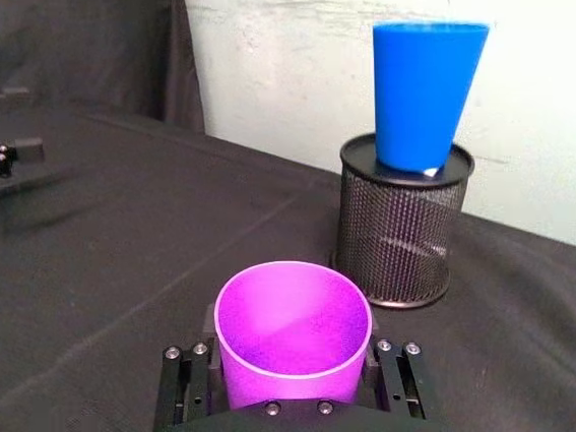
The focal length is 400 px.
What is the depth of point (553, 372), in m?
0.224
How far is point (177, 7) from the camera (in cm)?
87.4
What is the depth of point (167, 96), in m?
0.948
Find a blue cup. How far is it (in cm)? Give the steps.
Location: (426, 60)
Opposite edges: (375, 97), (466, 97)
Size in pixels = 466 - 375 = 91 px
Physical size ~ 5.0 cm
Depth = focal length * physical size / size in pixels = 400 * 5.0 / 91 = 22.0 cm
